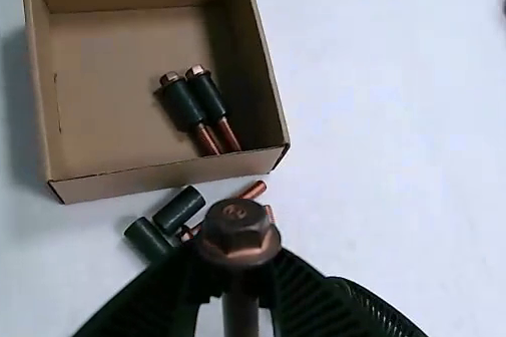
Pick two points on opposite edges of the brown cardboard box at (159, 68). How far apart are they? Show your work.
Physical span ≈ 16.0 cm
Edges: (33, 85), (267, 54)
Span in pixels = √((267 − 33)² + (85 − 54)²) = 236 px
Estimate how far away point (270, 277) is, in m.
0.118
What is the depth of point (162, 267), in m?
0.116
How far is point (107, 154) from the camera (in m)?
0.341
